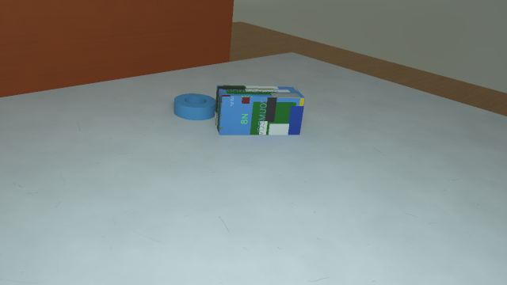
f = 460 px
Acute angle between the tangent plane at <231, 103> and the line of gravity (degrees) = 0
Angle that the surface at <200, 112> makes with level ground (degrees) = 90
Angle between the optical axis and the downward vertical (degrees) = 66
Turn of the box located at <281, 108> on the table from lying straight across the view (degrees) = 13
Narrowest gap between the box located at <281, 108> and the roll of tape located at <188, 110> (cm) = 1.3
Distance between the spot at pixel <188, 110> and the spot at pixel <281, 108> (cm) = 13.2
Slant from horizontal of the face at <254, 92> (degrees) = 0
